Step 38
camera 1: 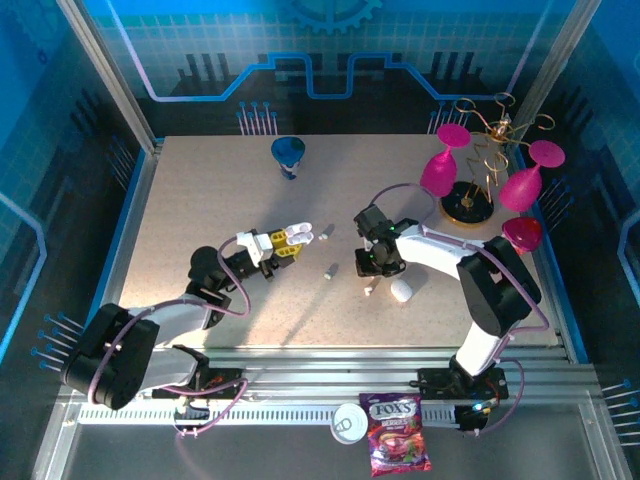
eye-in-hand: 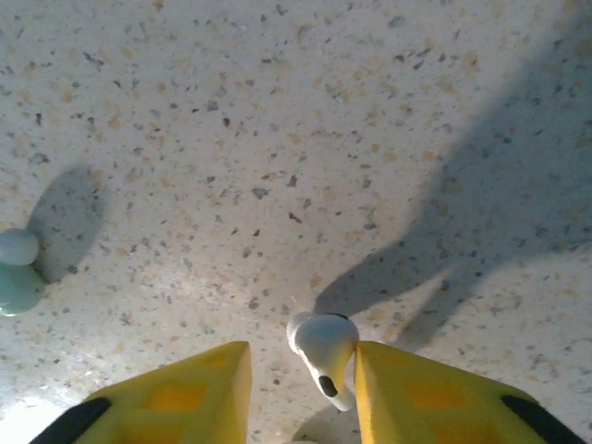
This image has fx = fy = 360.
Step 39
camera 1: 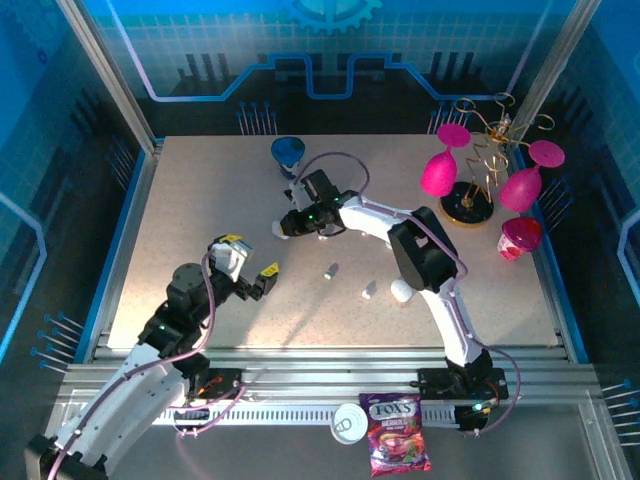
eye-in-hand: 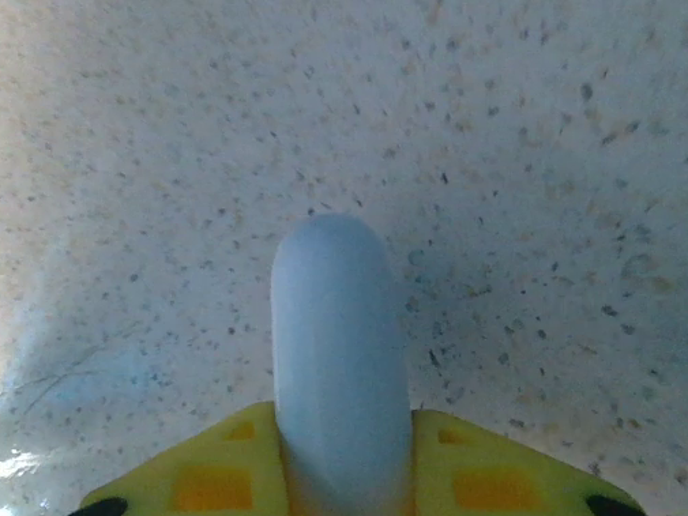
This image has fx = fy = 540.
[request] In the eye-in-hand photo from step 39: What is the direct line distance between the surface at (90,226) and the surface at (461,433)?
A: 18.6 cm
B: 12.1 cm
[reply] A
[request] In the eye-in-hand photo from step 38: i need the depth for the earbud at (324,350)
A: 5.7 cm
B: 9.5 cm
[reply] B
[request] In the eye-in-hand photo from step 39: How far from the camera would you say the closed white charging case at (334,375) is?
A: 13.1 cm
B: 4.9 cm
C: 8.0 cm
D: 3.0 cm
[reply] C
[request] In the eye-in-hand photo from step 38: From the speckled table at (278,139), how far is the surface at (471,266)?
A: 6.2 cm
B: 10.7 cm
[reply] A
